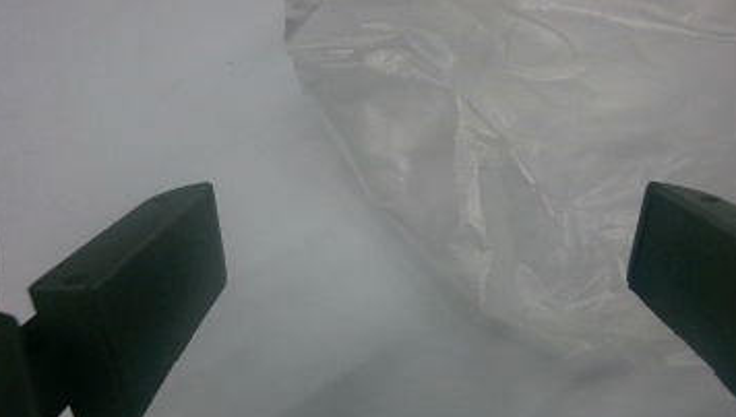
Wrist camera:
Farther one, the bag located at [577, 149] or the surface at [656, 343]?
The bag located at [577, 149].
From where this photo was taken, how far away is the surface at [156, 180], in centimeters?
Approximately 18.3 cm.
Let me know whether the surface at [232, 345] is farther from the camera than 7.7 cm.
Yes.
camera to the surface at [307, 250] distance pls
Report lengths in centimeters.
Approximately 15.3 cm.
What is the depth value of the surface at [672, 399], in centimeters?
Approximately 11.1 cm.
